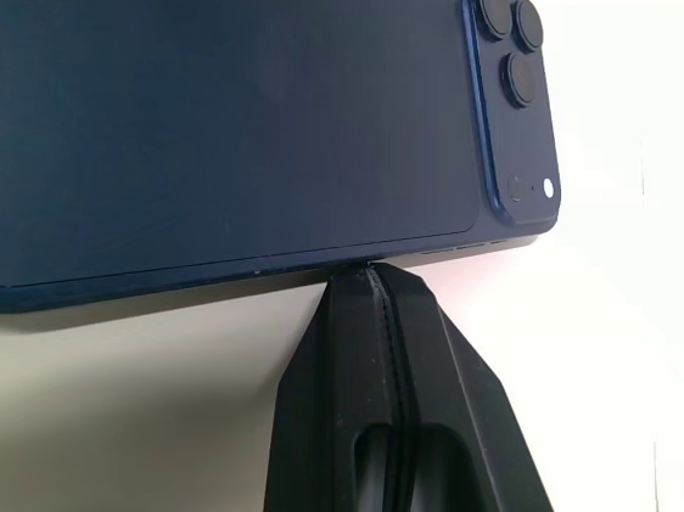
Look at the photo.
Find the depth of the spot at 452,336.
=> 7.4 centimeters.
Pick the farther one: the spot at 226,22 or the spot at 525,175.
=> The spot at 525,175.
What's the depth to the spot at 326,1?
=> 9.0 centimeters.
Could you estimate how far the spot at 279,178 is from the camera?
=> 8.0 centimeters.
